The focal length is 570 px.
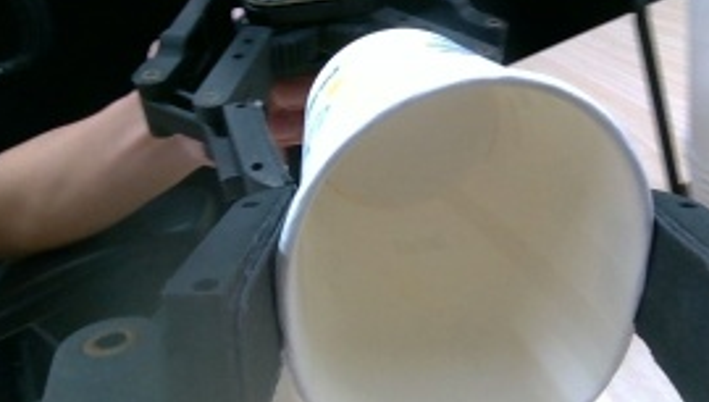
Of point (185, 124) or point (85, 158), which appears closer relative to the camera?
point (185, 124)

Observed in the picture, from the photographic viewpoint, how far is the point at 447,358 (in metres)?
0.119

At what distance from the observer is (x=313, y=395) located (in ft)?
0.286

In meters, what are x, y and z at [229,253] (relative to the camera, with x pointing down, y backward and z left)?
(0.007, -0.082, 0.017)

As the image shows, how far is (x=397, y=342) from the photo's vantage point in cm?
12.0

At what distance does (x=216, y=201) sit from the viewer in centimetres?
46.5

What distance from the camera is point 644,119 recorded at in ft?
1.223

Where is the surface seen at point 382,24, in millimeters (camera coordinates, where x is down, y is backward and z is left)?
(-64, -207, -11)

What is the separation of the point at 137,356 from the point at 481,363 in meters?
0.073

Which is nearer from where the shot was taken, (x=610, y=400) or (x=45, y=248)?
(x=610, y=400)

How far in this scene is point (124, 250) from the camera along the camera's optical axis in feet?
1.444

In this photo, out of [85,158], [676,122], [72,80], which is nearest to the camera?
[676,122]

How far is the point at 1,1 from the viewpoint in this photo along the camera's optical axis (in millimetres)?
919

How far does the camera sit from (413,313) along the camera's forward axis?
0.430 feet

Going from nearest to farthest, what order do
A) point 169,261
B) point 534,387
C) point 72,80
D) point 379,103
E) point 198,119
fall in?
1. point 379,103
2. point 534,387
3. point 198,119
4. point 169,261
5. point 72,80

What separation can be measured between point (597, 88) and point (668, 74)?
0.053 metres

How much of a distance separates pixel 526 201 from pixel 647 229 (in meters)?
0.049

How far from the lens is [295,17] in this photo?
20.4 cm

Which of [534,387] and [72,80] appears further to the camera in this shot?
[72,80]

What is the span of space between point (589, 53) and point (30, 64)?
87.3cm

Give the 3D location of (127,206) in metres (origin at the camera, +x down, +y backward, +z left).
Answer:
(0.004, -0.435, 0.164)

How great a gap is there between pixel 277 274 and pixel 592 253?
0.061m

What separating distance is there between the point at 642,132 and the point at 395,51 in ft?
0.988
